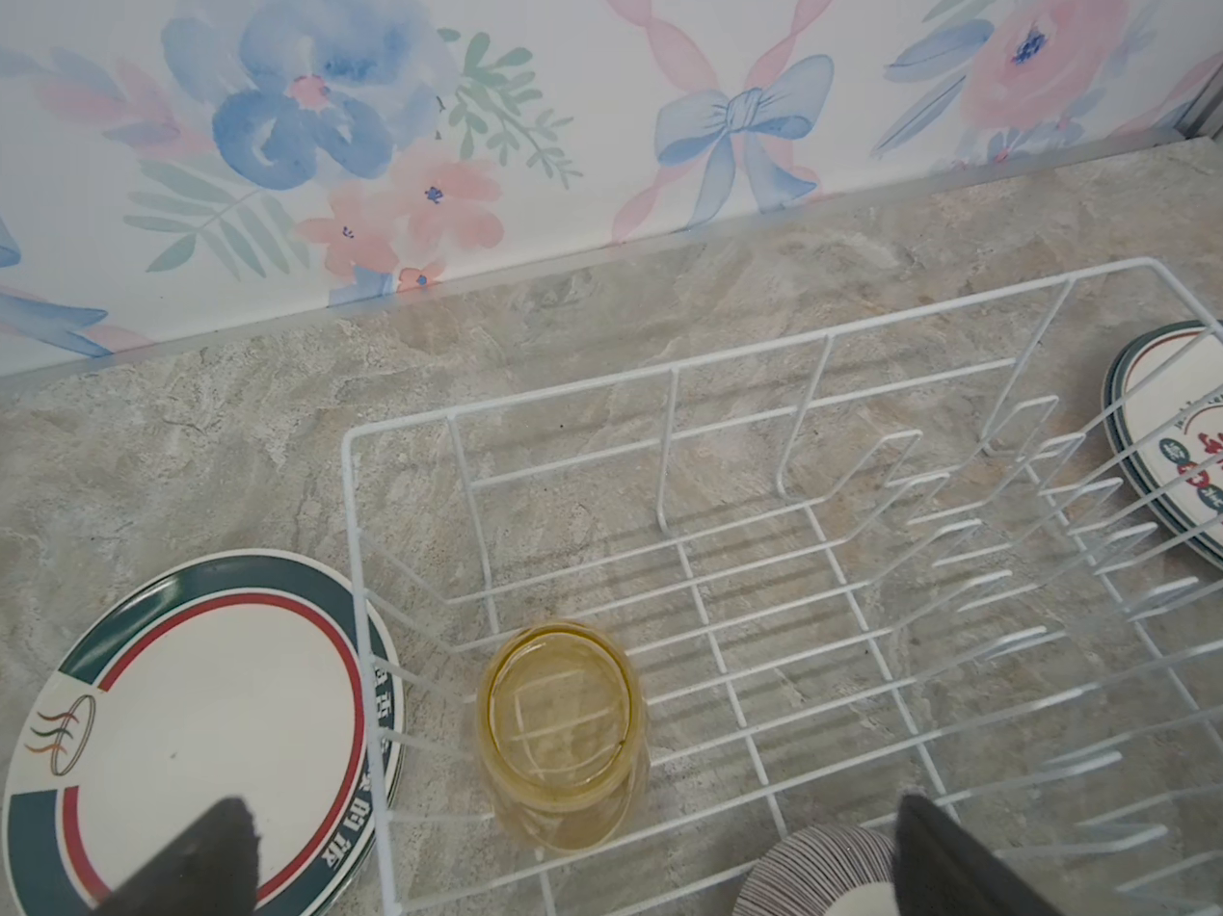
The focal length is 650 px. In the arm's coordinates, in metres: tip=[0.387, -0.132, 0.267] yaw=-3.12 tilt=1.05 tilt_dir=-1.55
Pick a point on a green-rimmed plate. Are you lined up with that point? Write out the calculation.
Green-rimmed plate: pixel (199, 703)
Where the gripper would land if it went straight down: (568, 894)
Offset right in the image ≈ -0.186 m
Offset up in the image ≈ 0.079 m
Image right, in the arm's axes = (cos(yaw), sin(yaw)) = (cos(-3.12), sin(-3.12)) = (-1.000, -0.022)
Image up, in the arm's axes = (-sin(yaw), cos(yaw)) = (0.022, -1.000)
Move = offset right · image right + offset up · image up = -0.186 · (-1.000, -0.022) + 0.079 · (0.022, -1.000) = (0.188, -0.075) m
Target = tip + move = (0.387, -0.132) + (0.188, -0.075) = (0.575, -0.207) m
Length of the move = √(0.188² + (-0.075)²) = 0.202 m
Lined up (within 0.02 m)? 0.202 ≥ 0.02, so no
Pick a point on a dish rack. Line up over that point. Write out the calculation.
Dish rack: pixel (861, 543)
Where the gripper would land if it went straight down: (568, 894)
Offset right in the image ≈ 0.180 m
Offset up in the image ≈ 0.167 m
Image right, in the arm's axes = (cos(yaw), sin(yaw)) = (cos(-3.12), sin(-3.12)) = (-1.000, -0.022)
Image up, in the arm's axes = (-sin(yaw), cos(yaw)) = (0.022, -1.000)
Move = offset right · image right + offset up · image up = 0.180 · (-1.000, -0.022) + 0.167 · (0.022, -1.000) = (-0.176, -0.171) m
Target = tip + move = (0.387, -0.132) + (-0.176, -0.171) = (0.211, -0.303) m
Length of the move = √((-0.176)² + (-0.171)²) = 0.245 m
Lined up before the move (within 0.02 m)? 0.245 ≥ 0.02, so no
